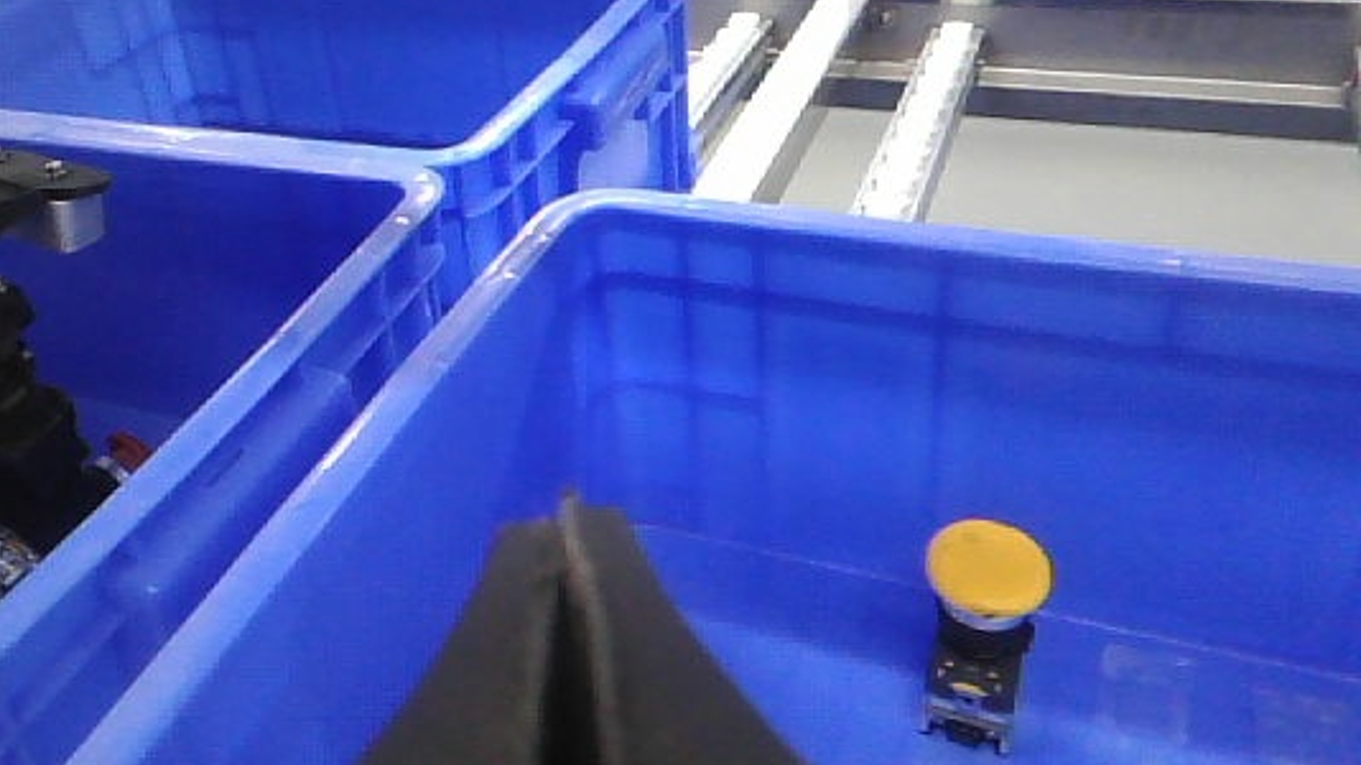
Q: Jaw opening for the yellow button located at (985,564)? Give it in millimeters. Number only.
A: 38
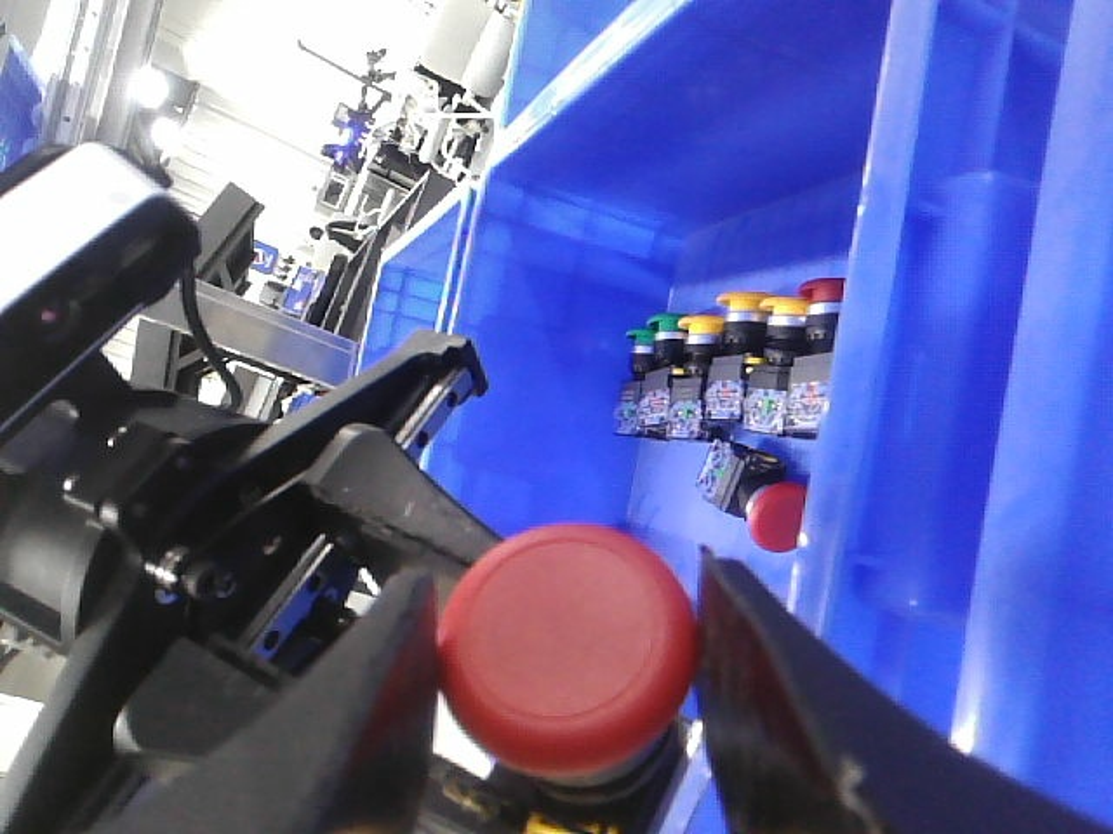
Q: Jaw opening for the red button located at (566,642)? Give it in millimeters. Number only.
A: 37
